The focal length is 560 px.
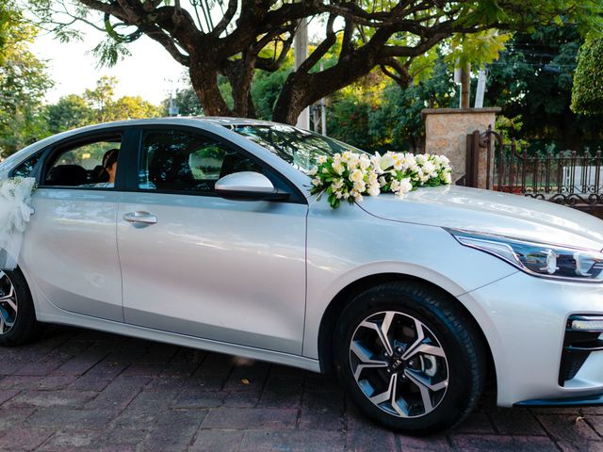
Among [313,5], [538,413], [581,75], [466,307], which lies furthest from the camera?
[581,75]

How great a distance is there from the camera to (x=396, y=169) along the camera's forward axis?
10.2ft

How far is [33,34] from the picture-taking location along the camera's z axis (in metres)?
8.59

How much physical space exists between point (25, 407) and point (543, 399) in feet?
8.87

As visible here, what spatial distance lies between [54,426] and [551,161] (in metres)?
6.56

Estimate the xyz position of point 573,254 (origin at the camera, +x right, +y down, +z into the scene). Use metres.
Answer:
(1.19, 0.13, 2.44)

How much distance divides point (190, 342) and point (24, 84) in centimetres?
1846

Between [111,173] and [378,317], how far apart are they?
216 centimetres

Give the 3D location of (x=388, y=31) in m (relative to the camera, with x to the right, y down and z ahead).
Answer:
(1.10, -2.45, 7.02)

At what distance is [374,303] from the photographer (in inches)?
105

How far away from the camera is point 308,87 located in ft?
24.6

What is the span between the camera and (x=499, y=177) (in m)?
7.32

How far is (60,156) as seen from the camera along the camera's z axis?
407 centimetres

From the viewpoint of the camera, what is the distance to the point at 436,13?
6.91 metres

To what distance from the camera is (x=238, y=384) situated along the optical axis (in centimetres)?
338

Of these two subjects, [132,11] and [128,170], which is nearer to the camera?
[128,170]

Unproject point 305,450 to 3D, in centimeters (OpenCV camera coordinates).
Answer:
(2, 105, 261)

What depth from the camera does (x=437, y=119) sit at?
7.52 meters

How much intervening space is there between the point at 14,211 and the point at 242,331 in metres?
1.91

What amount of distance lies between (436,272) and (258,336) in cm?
106

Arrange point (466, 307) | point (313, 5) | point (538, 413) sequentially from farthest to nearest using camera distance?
point (313, 5) > point (538, 413) > point (466, 307)

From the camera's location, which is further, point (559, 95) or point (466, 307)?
point (559, 95)

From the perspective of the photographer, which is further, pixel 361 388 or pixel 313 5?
pixel 313 5
